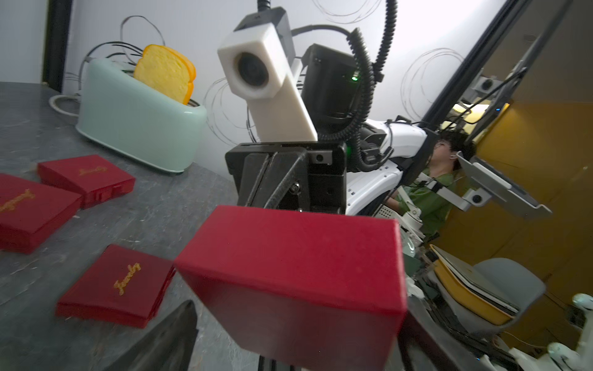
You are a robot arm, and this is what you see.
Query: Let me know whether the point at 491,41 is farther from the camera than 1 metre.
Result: nope
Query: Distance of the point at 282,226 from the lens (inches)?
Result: 3.2
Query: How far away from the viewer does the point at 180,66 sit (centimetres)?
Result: 44.8
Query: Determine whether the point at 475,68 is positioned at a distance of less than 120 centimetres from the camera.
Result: yep
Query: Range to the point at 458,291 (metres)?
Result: 0.830
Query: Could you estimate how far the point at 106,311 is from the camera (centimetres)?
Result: 22.8
